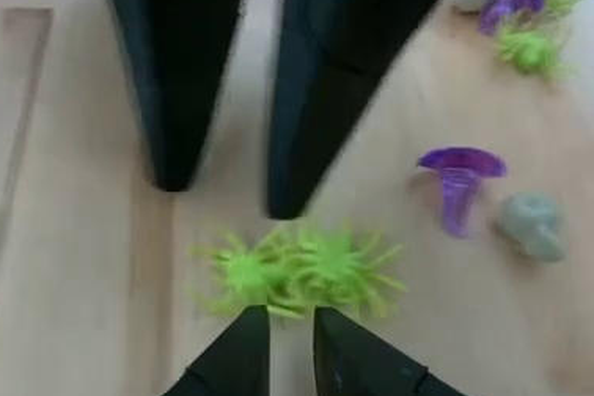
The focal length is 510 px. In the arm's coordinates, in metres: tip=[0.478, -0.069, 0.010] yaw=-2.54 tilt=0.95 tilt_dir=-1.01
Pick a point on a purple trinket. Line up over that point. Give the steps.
Purple trinket: pixel (461, 181)
Going straight down, the gripper lands at: (287, 349)
Offset right in the picture ≈ 0.053 m
Offset up in the picture ≈ 0.050 m
Picture right, in the arm's axes = (cos(yaw), sin(yaw)) = (cos(-2.54), sin(-2.54)) = (-0.824, -0.566)
Picture up, in the arm's axes = (-sin(yaw), cos(yaw)) = (0.566, -0.824)
Move = offset right * picture right + offset up * picture up = 0.053 * (-0.824, -0.566) + 0.050 * (0.566, -0.824) = (-0.015, -0.071) m
Target = tip + move = (0.478, -0.069) + (-0.015, -0.071) = (0.463, -0.140) m
Length of the move = sqrt((-0.015)^2 + (-0.071)^2) = 0.073 m
Lined up before the move (within 0.02 m)? 0.073 >= 0.02, so no
